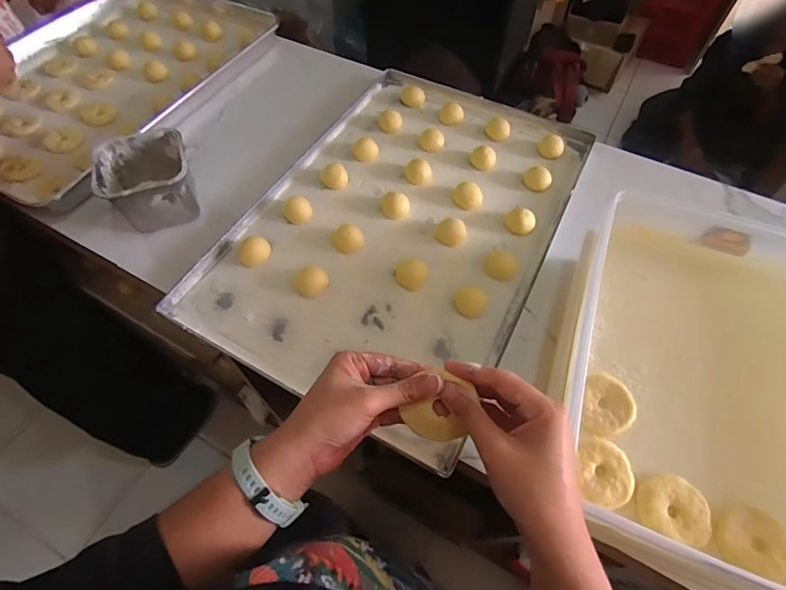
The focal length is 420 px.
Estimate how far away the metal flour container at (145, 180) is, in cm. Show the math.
Edge pixels: (93, 192), (189, 168)
Real size ≈ 14.1 cm
Size in pixels = √((189 − 93)² + (192 − 168)²) = 99 px
Depth = focal length × real size / size in pixels = 420 × 14.1 / 99 = 59.8 cm
